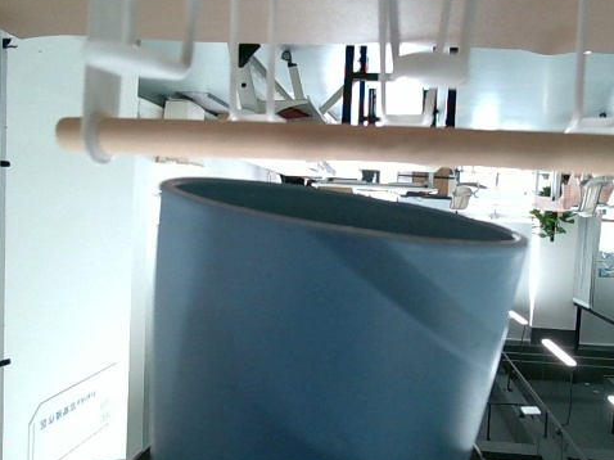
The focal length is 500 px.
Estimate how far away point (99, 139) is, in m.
0.175
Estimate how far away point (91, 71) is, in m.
0.177
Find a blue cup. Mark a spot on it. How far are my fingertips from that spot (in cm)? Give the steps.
Where the fingertips would meet: pixel (319, 421), depth ≈ 16.4 cm
Blue cup: pixel (330, 324), depth ≈ 7.8 cm
Forward = object depth − fingertip depth = 7.8 − 16.4 = -8.6 cm
Right of the fingertips ≈ 0.7 cm
Down from the fingertips ≈ -4.8 cm
Distance = √(forward² + right² + down²) = √((-8.6)² + 0.7² + (-4.8)²) = 9.9 cm
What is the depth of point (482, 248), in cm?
8.3
